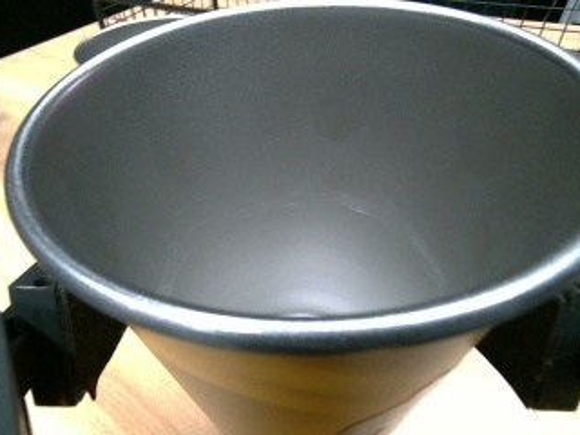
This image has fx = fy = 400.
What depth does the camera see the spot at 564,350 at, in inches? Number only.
2.8
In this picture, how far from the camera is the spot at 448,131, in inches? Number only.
3.5
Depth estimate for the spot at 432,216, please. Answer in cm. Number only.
9.6
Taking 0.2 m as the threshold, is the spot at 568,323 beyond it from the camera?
No
